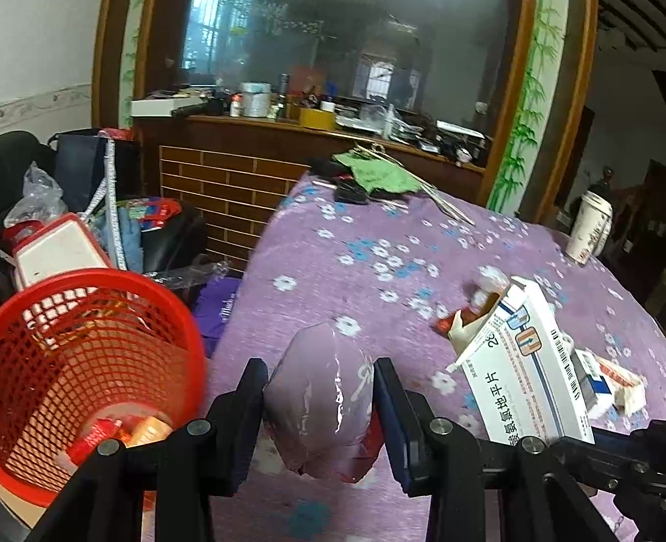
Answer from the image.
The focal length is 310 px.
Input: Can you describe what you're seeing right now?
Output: Your black gripper is holding a shiny wrapped item over a table with a purple flowered cloth, with a red basket on the left, a white box on the right, and a cluttered ledge below a large glass pane behind.
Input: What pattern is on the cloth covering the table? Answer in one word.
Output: Floral
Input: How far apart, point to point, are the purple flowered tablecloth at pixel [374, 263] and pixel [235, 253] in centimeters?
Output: 78.1 centimetres
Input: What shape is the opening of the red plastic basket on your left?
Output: The basket's opening is round.
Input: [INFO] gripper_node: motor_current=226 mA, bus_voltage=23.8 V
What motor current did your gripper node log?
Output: 226 mA
